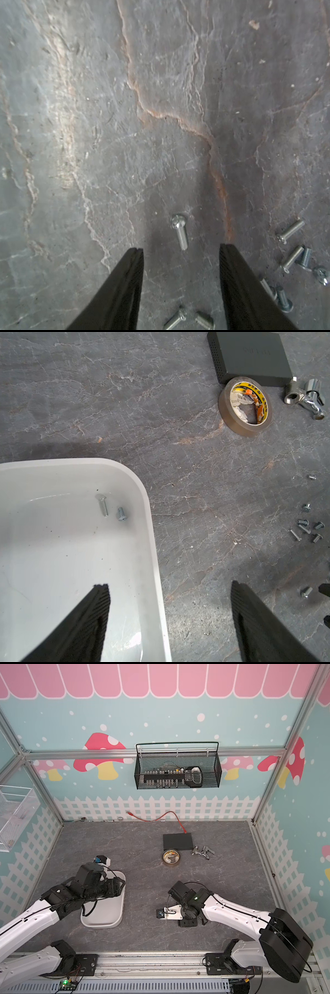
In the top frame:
Question: Tell me how far the end effector's fingertips are from the lone screw at (180,232). Answer in mm. No need to be exact. Number only.
Answer: 35

